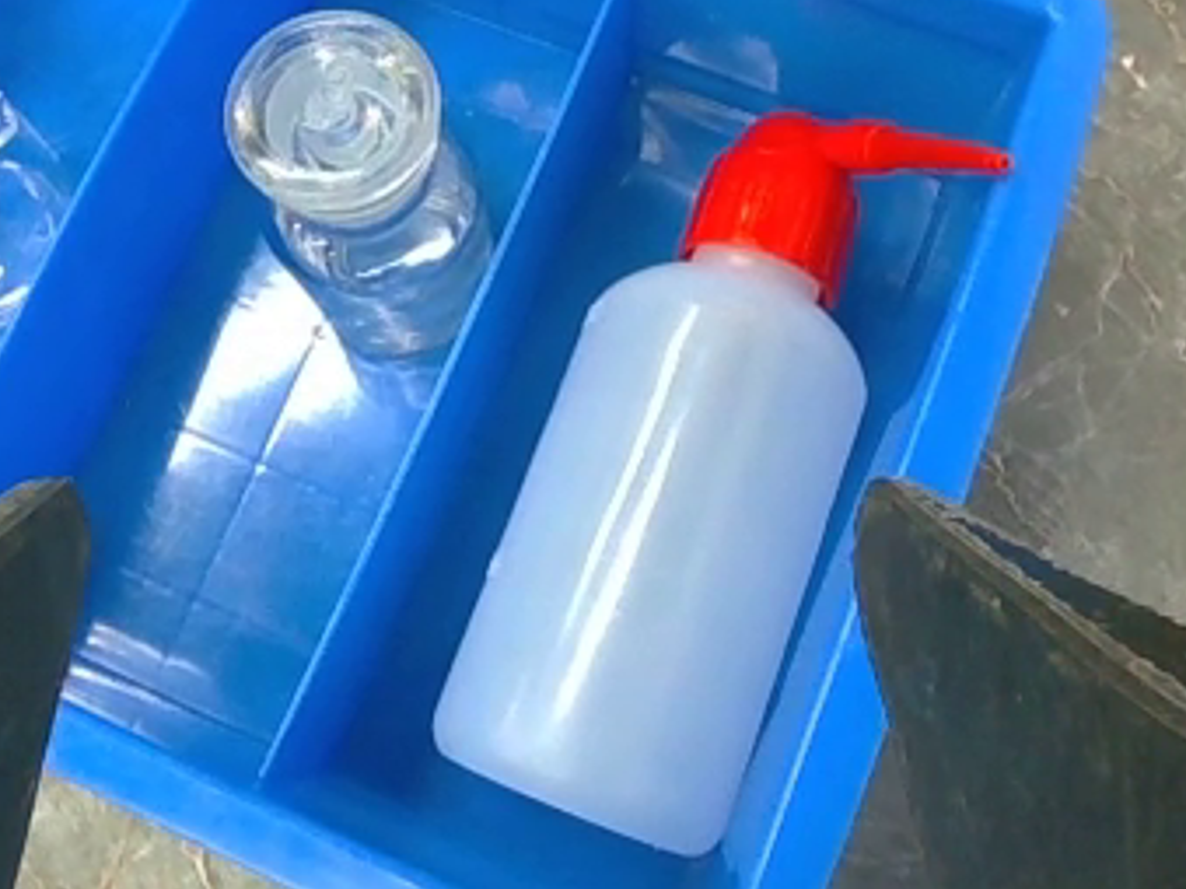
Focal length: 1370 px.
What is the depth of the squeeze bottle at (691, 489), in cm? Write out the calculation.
Physical span: about 14.4 cm
Edges: (556, 808), (846, 125)
Apparent span = sqrt((846 - 556)^2 + (808 - 125)^2) = 742 px
Distance from the camera = focal length * physical span / apparent span = 1370 * 14.4 / 742 = 26.6 cm
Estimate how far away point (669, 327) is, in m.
0.266
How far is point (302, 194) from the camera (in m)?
0.239
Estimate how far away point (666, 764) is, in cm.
24.1
